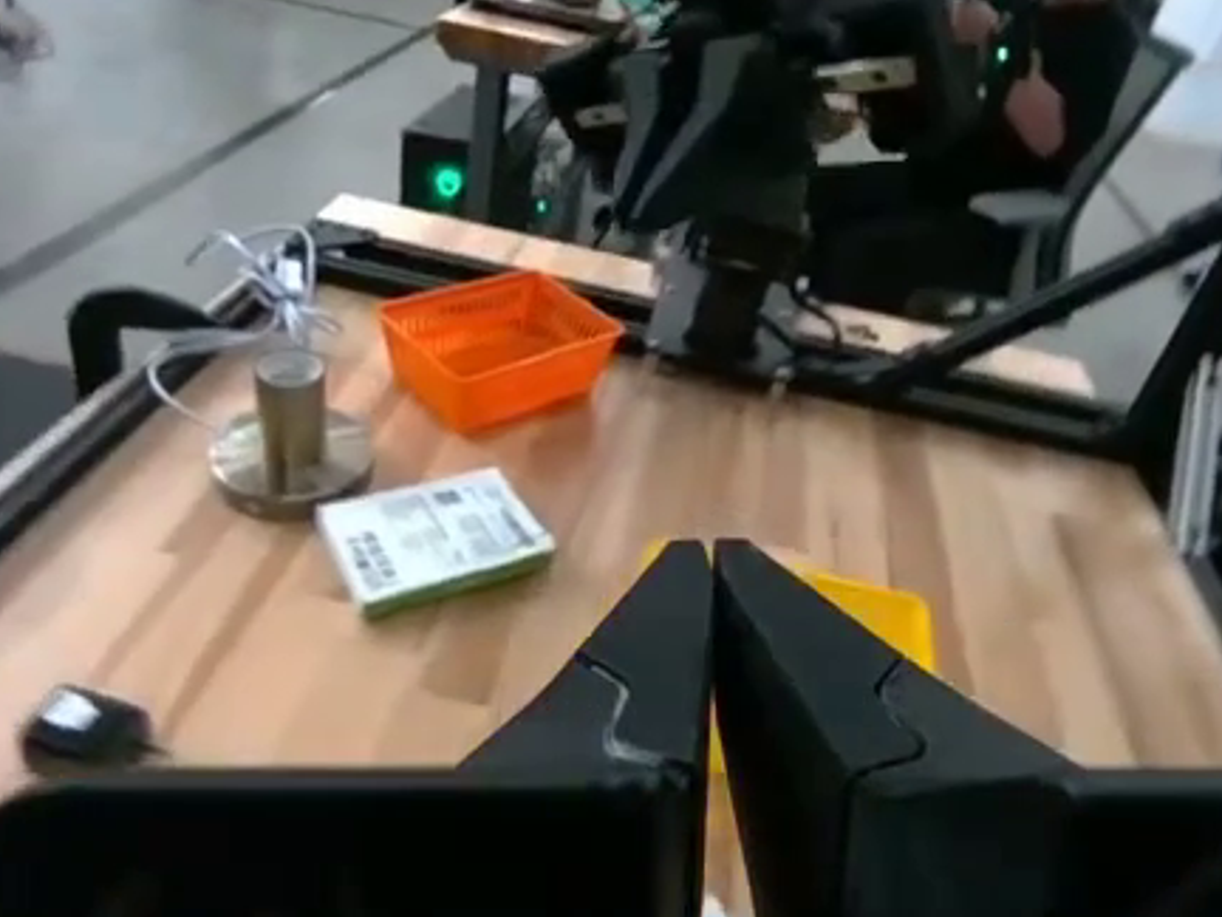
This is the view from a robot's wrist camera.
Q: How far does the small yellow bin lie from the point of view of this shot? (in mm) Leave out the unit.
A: 515
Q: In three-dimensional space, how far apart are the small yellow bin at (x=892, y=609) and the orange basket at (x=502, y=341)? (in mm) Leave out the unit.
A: 399
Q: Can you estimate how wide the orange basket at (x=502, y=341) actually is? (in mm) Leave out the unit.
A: 173
